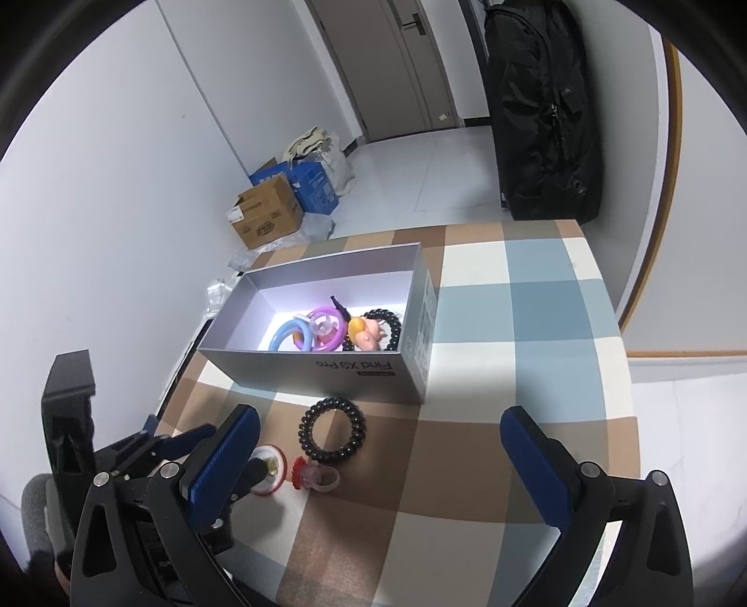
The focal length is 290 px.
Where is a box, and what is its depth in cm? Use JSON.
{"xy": [385, 277], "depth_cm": 23.4}
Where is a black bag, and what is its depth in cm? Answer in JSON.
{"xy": [543, 116], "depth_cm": 26.9}
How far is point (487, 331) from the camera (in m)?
0.208
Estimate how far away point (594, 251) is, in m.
0.415
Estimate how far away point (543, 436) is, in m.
0.079
